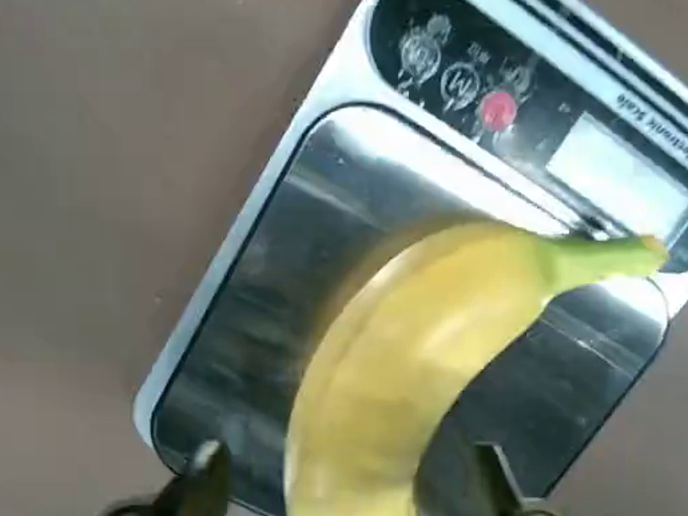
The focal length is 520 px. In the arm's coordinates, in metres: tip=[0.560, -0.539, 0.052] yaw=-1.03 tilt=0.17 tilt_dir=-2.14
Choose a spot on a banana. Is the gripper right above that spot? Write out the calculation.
Banana: pixel (390, 404)
Spot straight below the gripper: (351, 458)
Error right in the picture ≈ 0.011 m
Error up in the picture ≈ 0.019 m
Picture right, in the arm's axes = (cos(yaw), sin(yaw)) = (cos(-1.03), sin(-1.03)) = (0.515, -0.857)
Picture up, in the arm's axes = (-sin(yaw), cos(yaw)) = (0.857, 0.515)
Move = error right × picture right + error up × picture up = 0.011 × (0.515, -0.857) + 0.019 × (0.857, 0.515) = (0.022, 0.000) m
New position = tip + move = (0.560, -0.539) + (0.022, 0.000) = (0.582, -0.539) m
Length of the move = √(0.022² + 0.000²) = 0.022 m
Lined up (within 0.02 m)? 0.022 ≥ 0.02, so no
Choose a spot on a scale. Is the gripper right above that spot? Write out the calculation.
Scale: pixel (283, 297)
Spot straight below the gripper: (351, 458)
Error right in the picture ≈ -0.022 m
Error up in the picture ≈ 0.041 m
Picture right, in the arm's axes = (cos(yaw), sin(yaw)) = (cos(-1.03), sin(-1.03)) = (0.515, -0.857)
Picture up, in the arm's axes = (-sin(yaw), cos(yaw)) = (0.857, 0.515)
Move = error right × picture right + error up × picture up = -0.022 × (0.515, -0.857) + 0.041 × (0.857, 0.515) = (0.024, 0.040) m
New position = tip + move = (0.560, -0.539) + (0.024, 0.040) = (0.584, -0.499) m
Length of the move = √(0.024² + 0.040²) = 0.047 m
Lined up (within 0.02 m)? 0.047 ≥ 0.02, so no
